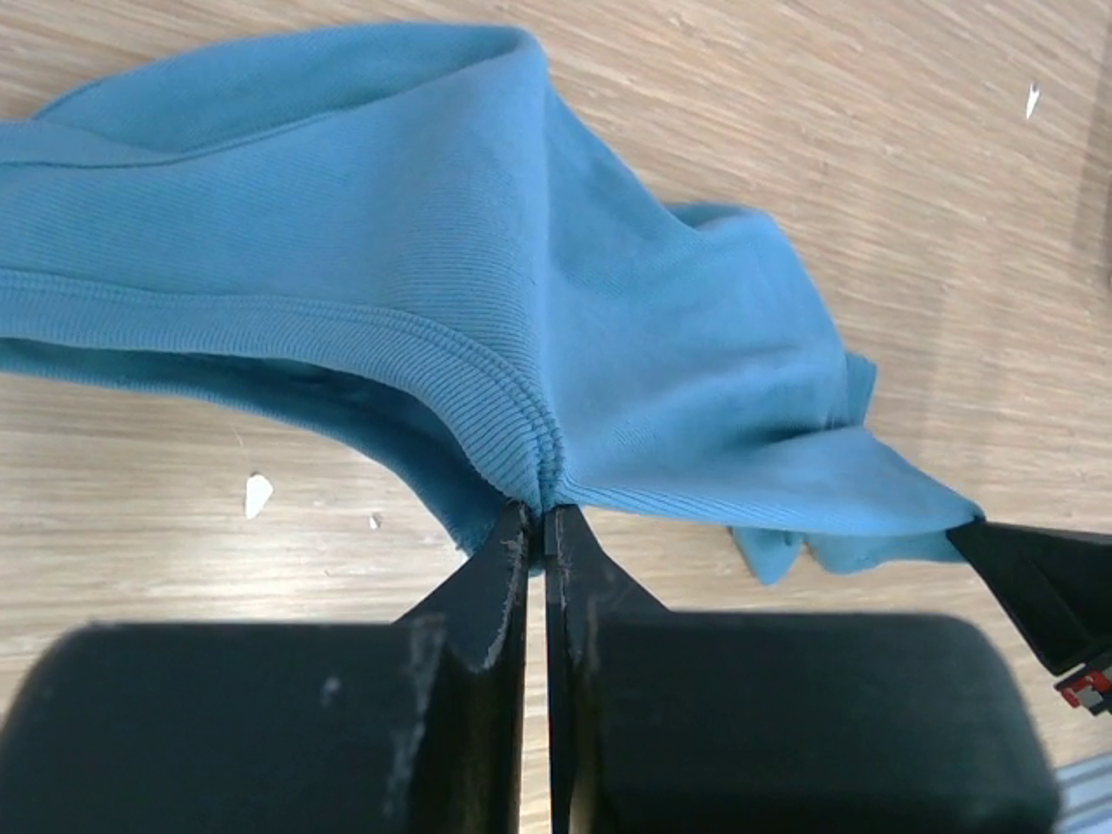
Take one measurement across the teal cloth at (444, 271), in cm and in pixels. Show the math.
True size ≈ 37.9 cm
Opposite edges: (39, 115), (872, 436)
Size in pixels = √((872 − 39)² + (436 − 115)²) = 893 px
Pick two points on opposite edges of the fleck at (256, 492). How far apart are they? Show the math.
True size ≈ 1.6 cm
Opposite edges: (245, 515), (265, 476)
Size in pixels = √((265 − 245)² + (515 − 476)²) = 44 px
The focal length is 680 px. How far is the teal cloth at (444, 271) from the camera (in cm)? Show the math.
Depth = focal length × true size ÷ size in pixels = 680 × 37.9 ÷ 893 = 28.9 cm
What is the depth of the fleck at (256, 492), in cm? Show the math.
Depth = focal length × true size ÷ size in pixels = 680 × 1.6 ÷ 44 = 24.7 cm
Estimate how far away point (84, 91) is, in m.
0.214
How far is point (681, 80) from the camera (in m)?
0.323
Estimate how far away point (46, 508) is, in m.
0.227
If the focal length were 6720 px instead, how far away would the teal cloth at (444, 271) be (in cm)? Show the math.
Depth = focal length × true size ÷ size in pixels = 6720 × 37.9 ÷ 893 = 285.2 cm
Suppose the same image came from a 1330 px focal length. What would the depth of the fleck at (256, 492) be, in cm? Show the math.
Depth = focal length × true size ÷ size in pixels = 1330 × 1.6 ÷ 44 = 48.4 cm
